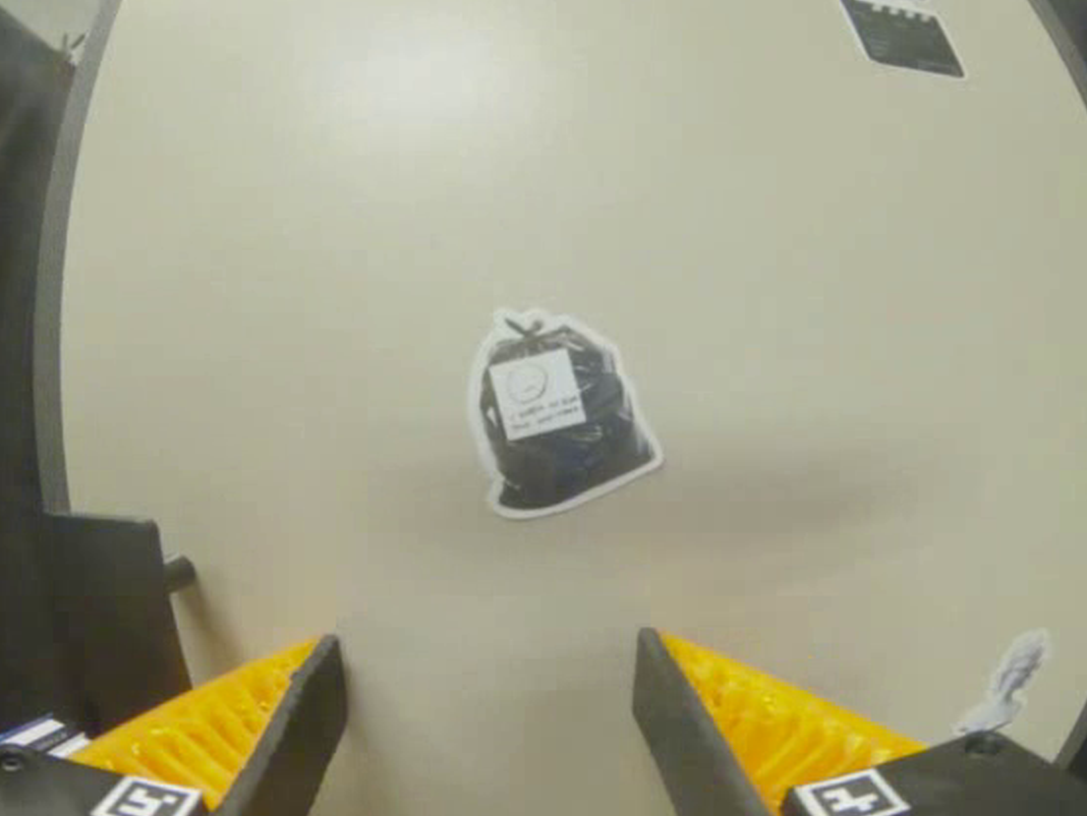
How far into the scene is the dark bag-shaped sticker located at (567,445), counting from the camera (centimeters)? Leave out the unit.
15.1
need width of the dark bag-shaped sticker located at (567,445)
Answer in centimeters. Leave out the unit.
3.8
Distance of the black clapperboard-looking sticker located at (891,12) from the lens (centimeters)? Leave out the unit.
15.5
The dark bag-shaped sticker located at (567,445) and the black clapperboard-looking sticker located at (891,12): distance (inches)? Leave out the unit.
7.9
